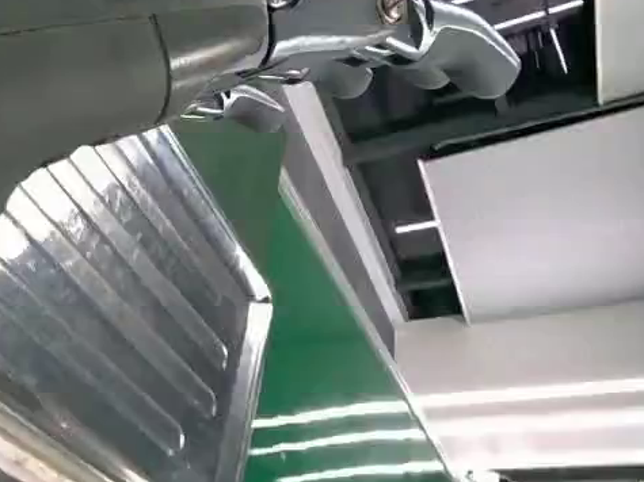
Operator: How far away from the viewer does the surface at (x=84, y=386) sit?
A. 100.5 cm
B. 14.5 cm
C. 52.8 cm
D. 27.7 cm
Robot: D.
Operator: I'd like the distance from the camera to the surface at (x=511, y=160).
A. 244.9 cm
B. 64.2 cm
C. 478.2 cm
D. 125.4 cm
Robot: A.
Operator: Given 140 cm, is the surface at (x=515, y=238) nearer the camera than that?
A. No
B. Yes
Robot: A.
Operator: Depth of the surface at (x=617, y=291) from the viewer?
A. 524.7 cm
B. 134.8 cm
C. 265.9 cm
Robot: C.
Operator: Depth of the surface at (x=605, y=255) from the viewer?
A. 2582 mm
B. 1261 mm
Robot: A.
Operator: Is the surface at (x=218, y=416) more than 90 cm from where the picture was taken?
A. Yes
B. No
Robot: B.
